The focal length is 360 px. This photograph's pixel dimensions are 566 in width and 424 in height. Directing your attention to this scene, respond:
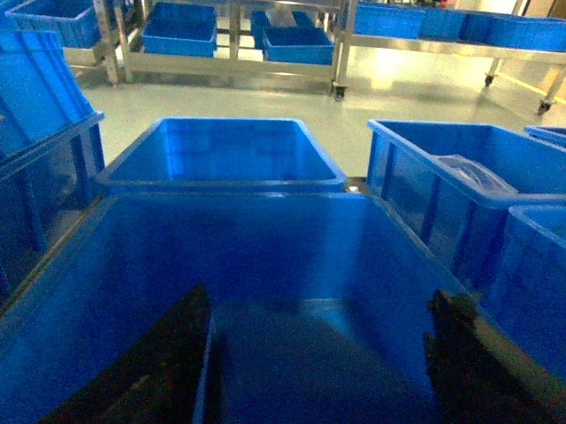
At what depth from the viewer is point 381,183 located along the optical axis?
823 mm

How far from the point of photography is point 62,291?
0.901 ft

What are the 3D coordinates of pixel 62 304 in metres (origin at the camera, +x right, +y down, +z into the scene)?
(-0.176, 0.064, 0.274)

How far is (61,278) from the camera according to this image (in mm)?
274

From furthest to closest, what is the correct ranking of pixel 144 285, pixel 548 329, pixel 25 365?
pixel 144 285, pixel 548 329, pixel 25 365

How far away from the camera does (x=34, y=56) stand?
0.602 m

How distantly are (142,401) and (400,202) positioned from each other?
72.7 cm

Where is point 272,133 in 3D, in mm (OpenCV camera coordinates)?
(-44, -204, 837)

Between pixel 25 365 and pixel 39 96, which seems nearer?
pixel 25 365

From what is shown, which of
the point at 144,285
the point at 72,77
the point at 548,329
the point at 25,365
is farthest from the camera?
the point at 72,77

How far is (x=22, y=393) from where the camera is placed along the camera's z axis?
0.221 meters

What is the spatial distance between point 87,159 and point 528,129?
1055 mm

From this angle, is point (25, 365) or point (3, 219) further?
point (3, 219)

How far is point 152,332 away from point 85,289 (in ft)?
0.931

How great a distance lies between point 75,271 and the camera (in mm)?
298

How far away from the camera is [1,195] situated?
1.506 ft

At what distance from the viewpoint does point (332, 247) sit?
464mm

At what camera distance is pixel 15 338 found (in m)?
0.216

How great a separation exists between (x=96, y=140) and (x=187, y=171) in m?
0.198

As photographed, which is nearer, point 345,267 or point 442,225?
point 345,267

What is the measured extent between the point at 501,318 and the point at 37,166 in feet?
2.277

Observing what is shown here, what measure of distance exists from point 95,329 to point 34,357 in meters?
0.097

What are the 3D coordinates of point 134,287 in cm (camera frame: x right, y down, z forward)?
(-19.5, 8.3, 44.4)
